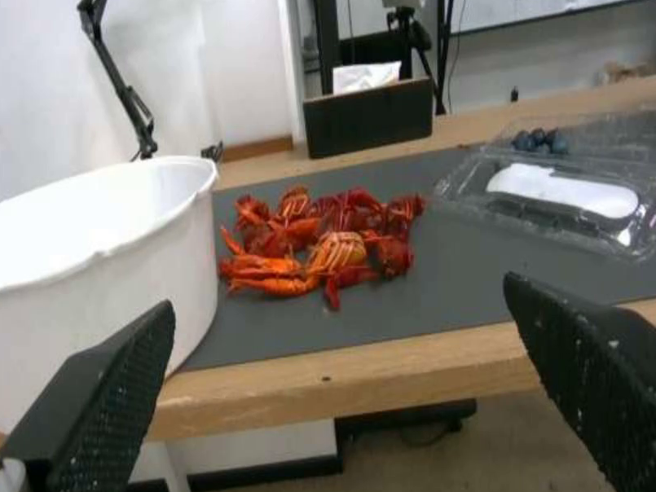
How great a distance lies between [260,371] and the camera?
0.271m

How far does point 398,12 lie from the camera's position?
6.312ft

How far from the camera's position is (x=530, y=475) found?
1095mm

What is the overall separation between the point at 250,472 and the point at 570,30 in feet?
10.264

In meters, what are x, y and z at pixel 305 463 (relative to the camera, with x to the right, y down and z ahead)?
(-0.072, 0.485, 1.150)

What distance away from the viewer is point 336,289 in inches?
13.32

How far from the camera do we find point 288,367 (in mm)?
271

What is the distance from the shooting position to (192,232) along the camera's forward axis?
10.58 inches

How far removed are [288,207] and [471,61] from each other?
113.15 inches

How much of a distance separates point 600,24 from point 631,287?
11.082ft

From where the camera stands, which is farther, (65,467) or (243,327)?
(243,327)

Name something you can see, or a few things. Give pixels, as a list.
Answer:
- white bowl (59, 270)

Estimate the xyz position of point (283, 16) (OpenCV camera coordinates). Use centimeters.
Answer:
(-9.0, -33.8, 78.1)

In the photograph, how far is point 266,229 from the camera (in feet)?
1.333

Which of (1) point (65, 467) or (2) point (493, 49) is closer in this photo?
(1) point (65, 467)

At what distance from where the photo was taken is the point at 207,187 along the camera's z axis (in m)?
0.278

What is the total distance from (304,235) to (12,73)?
78.2 cm

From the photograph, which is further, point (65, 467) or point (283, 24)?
point (283, 24)
